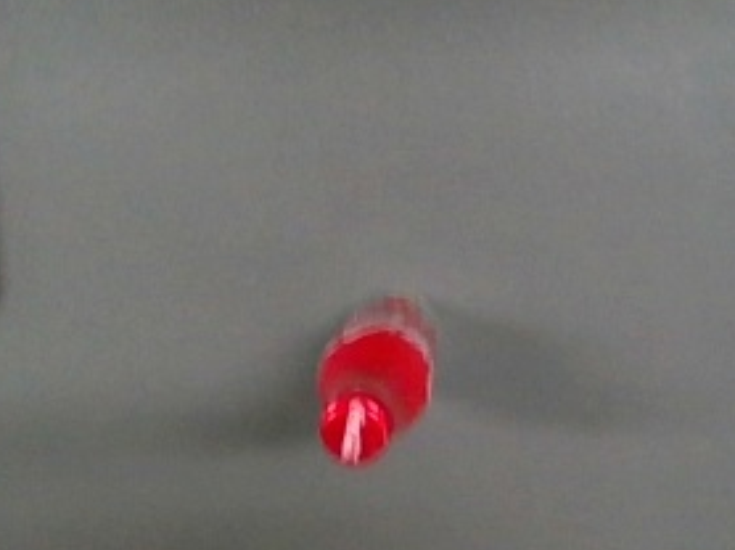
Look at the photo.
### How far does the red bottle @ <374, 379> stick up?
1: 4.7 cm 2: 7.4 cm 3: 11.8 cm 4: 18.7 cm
4

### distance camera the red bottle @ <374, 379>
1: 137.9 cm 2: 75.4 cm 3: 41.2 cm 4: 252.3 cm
3

